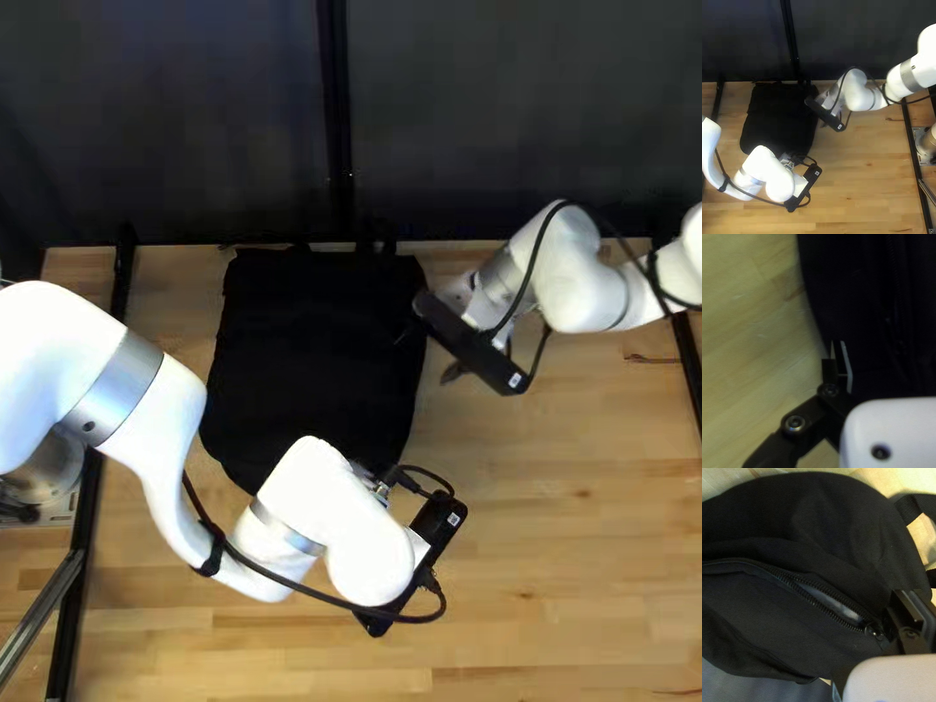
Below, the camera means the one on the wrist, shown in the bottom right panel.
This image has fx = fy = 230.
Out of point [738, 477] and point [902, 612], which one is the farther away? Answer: point [738, 477]
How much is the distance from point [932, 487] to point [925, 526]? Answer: 4.2 centimeters
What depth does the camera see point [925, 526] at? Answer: 23.7 centimeters
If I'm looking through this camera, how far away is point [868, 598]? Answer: 16.7 centimeters
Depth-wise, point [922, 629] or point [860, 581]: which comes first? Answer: point [922, 629]
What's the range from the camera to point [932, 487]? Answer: 20.7 centimeters
